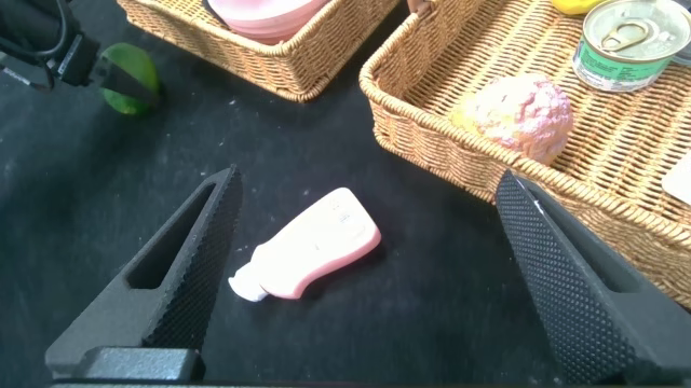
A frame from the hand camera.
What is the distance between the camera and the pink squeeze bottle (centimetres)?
~25.4 centimeters

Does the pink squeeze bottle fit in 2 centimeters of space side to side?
no

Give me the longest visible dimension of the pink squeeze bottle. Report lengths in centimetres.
~11.1 centimeters

